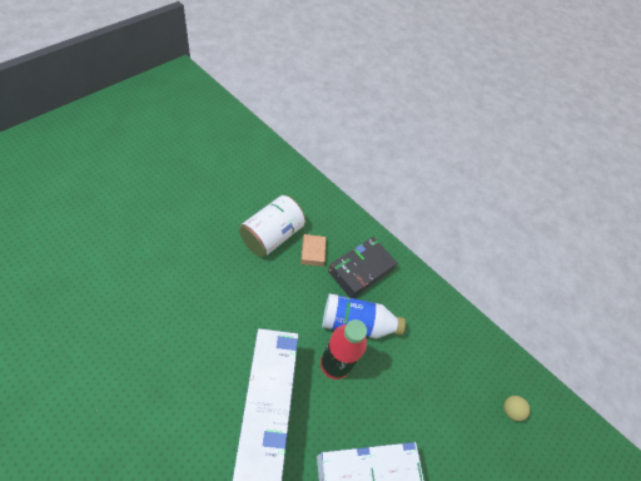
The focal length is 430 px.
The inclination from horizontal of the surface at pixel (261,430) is 0°.
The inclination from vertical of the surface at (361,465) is 90°.
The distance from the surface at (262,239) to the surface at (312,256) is 10.7 centimeters.
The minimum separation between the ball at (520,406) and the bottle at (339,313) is 20.4 centimeters.
